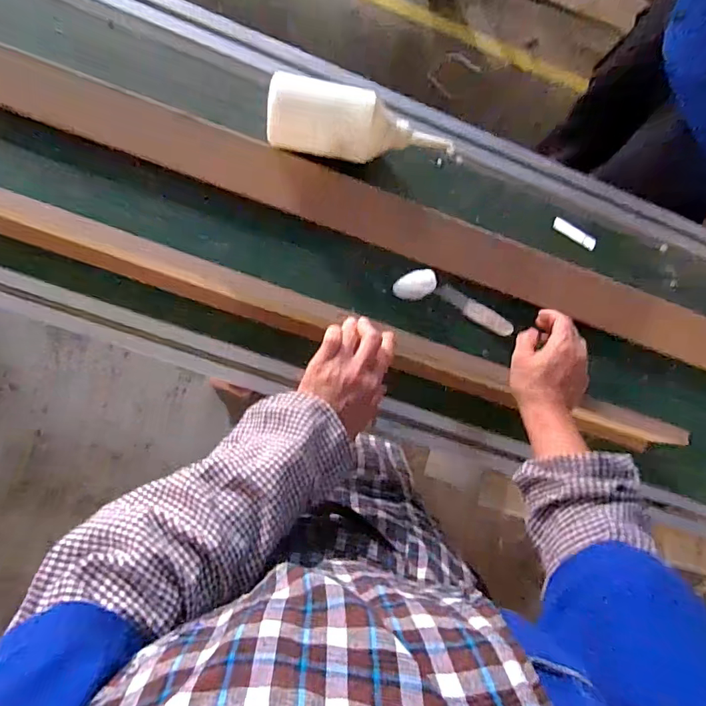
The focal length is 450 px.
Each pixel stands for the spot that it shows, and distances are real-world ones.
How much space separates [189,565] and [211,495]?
48mm

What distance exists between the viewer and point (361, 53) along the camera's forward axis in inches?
61.40

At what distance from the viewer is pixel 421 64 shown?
1.49 meters

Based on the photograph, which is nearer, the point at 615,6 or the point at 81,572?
the point at 81,572

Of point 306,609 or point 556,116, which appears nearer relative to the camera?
point 306,609

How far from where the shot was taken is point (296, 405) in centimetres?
39.6

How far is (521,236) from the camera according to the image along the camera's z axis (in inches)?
26.80

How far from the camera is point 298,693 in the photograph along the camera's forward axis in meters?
0.18

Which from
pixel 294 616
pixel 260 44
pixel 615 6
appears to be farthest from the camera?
pixel 615 6

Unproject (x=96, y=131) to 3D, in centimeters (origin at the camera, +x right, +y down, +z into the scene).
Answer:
(-30.8, -26.6, 54.3)

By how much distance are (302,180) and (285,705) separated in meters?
0.49

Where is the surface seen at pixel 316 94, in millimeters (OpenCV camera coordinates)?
(-38, -267, 468)

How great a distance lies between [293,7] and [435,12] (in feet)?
1.58

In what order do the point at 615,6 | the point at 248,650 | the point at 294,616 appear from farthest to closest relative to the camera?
the point at 615,6, the point at 294,616, the point at 248,650

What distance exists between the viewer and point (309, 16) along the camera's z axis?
5.067 ft

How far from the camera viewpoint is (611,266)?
66.1cm

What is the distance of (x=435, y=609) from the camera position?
24.6 cm

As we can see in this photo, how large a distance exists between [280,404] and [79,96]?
0.44 meters

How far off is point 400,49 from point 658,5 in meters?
0.86

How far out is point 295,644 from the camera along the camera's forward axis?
0.656 ft

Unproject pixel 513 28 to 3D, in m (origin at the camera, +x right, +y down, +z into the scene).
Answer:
(0.527, -1.068, 1.489)

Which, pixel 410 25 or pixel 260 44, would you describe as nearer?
pixel 260 44

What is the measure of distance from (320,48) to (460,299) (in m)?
1.47
